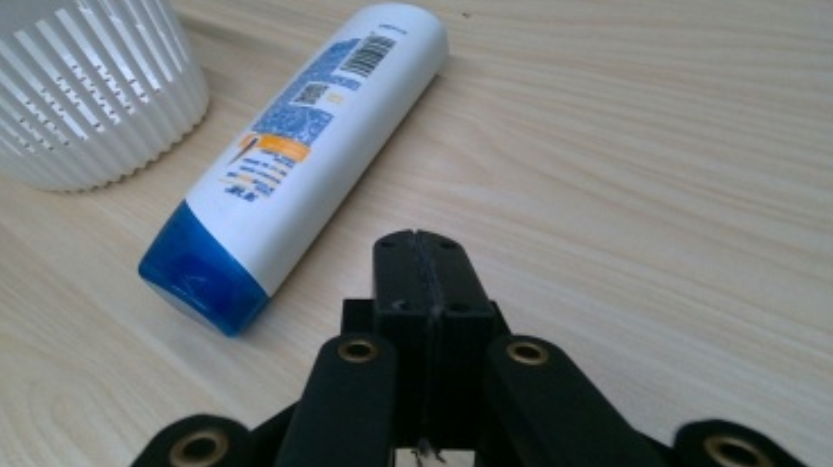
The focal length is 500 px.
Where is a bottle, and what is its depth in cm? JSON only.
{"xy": [259, 205], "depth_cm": 17.6}
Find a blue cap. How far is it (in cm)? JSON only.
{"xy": [189, 270], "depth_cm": 16.7}
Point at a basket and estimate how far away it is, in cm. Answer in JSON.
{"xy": [39, 57], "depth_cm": 18.8}
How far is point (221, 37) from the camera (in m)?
0.31
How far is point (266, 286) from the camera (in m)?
0.18
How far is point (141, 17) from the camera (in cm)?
20.7
